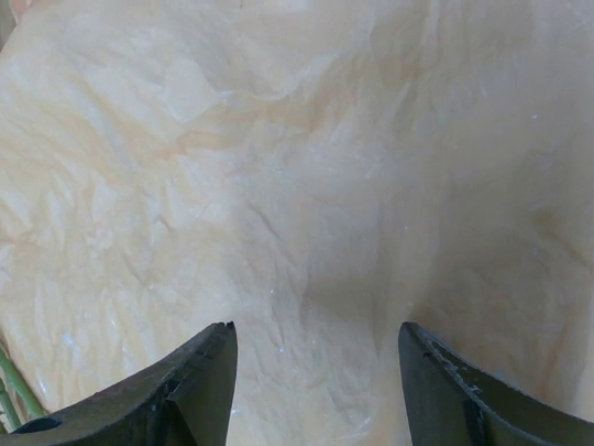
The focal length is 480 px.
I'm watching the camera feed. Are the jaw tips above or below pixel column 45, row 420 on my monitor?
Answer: In the shot, the jaw tips are above pixel column 45, row 420.
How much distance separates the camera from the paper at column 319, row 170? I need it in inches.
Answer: The camera is 6.1 inches from the paper at column 319, row 170.
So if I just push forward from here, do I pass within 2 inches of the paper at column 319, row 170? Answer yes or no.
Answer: Yes.
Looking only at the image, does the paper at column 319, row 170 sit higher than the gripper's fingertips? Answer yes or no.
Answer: Yes.
